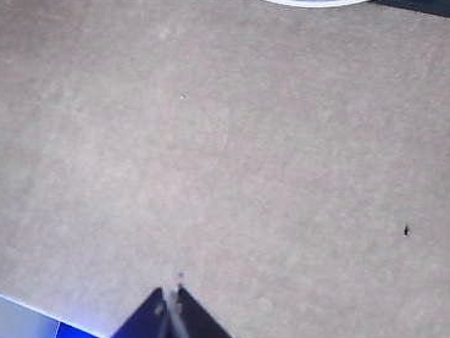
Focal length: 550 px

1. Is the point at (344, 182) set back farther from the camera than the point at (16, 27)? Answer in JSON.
{"value": false}
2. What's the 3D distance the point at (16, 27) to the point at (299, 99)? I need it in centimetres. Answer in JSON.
{"value_cm": 22.4}
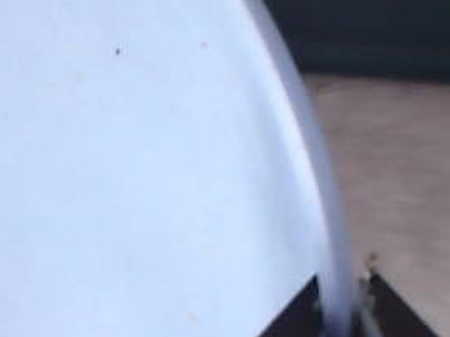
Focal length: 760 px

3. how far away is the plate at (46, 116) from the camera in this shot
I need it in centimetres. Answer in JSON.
{"value_cm": 18.5}
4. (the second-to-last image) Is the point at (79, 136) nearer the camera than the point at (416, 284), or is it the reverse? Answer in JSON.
{"value": "point at (416, 284)"}
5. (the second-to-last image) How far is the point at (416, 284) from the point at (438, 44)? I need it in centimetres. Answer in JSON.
{"value_cm": 14.3}
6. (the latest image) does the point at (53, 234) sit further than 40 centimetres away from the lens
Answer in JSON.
{"value": false}
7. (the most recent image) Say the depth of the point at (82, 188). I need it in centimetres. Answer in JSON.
{"value_cm": 18.3}
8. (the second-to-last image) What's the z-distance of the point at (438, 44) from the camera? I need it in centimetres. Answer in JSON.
{"value_cm": 34.6}
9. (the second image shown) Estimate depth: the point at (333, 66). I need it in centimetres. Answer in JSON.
{"value_cm": 32.4}
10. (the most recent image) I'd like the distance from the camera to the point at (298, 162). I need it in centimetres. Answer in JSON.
{"value_cm": 11.2}
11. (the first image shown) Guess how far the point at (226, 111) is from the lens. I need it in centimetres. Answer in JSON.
{"value_cm": 37.0}
